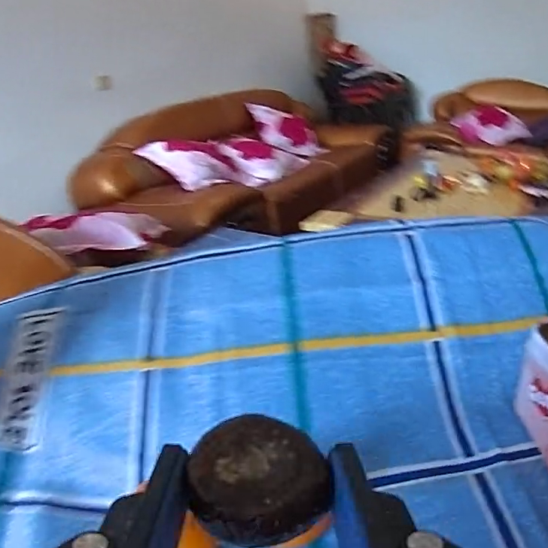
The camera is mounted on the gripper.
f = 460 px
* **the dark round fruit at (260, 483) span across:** 4 cm.
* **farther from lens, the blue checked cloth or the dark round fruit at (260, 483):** The blue checked cloth.
